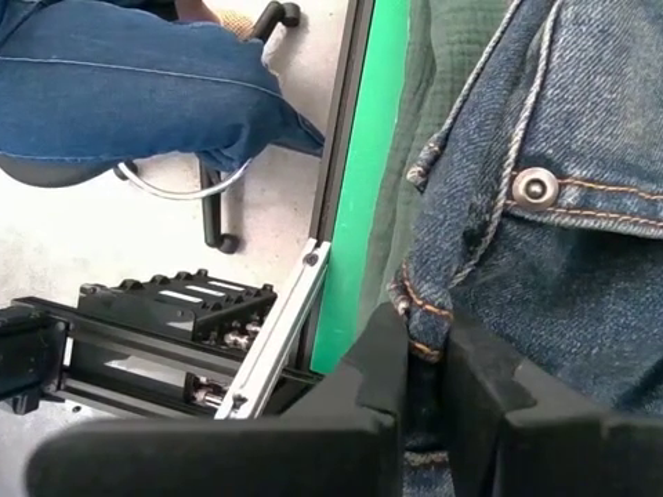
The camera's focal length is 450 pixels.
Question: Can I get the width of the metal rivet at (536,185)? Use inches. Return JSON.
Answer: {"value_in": 0.4}

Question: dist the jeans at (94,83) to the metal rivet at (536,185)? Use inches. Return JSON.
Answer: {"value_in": 29.0}

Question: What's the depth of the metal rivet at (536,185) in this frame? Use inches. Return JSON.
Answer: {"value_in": 4.0}

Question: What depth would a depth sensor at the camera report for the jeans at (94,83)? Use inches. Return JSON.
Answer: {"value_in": 25.2}

